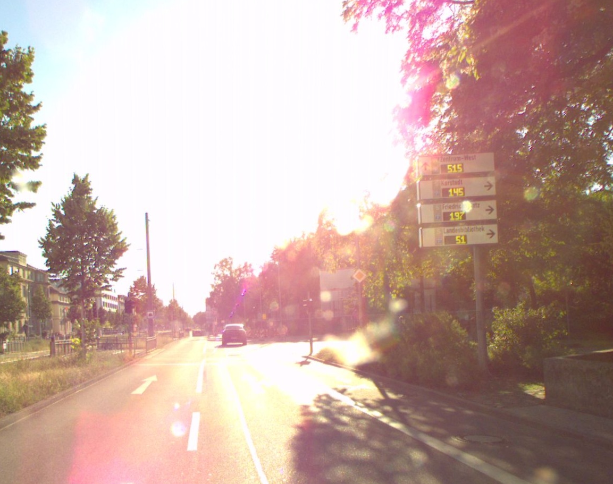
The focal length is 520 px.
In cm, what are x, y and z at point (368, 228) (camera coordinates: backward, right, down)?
(-2604, 277, -53)

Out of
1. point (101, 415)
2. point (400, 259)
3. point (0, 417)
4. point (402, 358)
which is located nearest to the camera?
point (0, 417)

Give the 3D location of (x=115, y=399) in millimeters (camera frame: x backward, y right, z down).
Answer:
(-10354, -4160, 3332)

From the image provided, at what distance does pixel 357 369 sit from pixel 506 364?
15.4 ft

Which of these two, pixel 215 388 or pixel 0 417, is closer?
pixel 0 417

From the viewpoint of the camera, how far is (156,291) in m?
46.1

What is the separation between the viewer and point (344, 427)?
7.52 m

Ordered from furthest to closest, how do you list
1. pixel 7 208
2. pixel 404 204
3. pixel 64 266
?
pixel 404 204, pixel 64 266, pixel 7 208

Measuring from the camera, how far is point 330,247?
24.3 meters

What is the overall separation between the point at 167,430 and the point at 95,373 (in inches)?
353

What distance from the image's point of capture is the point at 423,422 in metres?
8.18

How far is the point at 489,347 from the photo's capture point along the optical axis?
1565 centimetres

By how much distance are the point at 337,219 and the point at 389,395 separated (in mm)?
13379

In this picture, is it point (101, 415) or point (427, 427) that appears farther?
point (101, 415)

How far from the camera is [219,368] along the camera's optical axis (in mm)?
18510

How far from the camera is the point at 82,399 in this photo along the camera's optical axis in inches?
405

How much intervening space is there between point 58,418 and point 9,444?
189 cm

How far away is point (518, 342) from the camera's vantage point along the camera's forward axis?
14429 mm

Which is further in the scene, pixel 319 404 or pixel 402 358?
pixel 402 358

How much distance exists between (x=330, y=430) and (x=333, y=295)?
65226 mm

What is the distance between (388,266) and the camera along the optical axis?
22.9 metres

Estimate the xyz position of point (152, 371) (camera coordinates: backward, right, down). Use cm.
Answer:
(-1726, -551, 450)

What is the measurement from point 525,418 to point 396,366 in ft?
21.9
